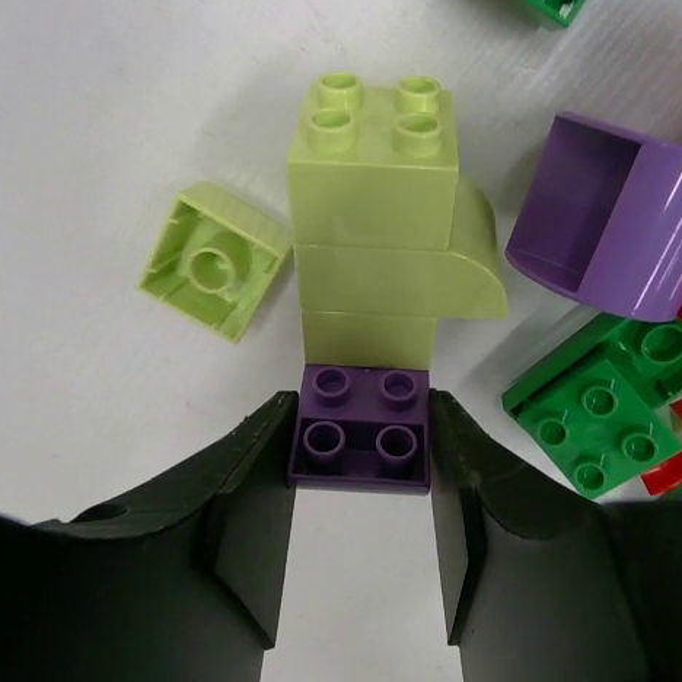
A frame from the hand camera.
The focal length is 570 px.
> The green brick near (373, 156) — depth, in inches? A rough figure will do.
4in.
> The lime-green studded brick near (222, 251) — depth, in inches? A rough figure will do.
6in.
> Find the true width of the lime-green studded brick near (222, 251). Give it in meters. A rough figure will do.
0.03m.
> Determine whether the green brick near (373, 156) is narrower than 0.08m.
Yes.
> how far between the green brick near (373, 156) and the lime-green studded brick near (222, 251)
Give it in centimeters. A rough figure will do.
6cm.
